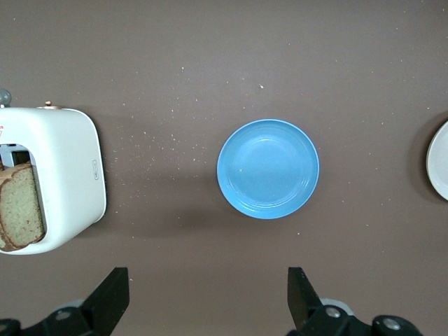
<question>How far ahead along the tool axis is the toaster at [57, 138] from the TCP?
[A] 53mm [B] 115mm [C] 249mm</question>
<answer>C</answer>
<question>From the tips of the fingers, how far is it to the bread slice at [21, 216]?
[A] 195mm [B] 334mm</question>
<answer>B</answer>
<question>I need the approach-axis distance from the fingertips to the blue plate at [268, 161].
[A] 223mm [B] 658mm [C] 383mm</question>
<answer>C</answer>
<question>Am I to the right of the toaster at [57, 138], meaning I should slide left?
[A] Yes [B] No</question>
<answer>A</answer>
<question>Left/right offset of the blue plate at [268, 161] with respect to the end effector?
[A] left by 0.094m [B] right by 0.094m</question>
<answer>B</answer>
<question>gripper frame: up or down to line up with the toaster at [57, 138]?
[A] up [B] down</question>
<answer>A</answer>
